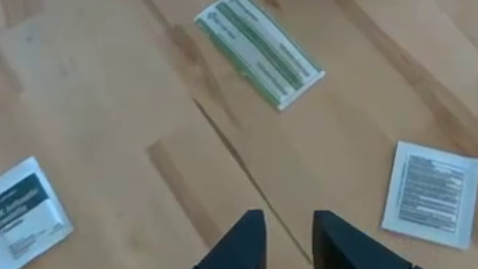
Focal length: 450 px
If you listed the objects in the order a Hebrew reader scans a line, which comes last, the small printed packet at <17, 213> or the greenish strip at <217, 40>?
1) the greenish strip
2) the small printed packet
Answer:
2
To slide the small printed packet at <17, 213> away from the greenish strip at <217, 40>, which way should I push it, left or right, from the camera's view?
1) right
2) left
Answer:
2
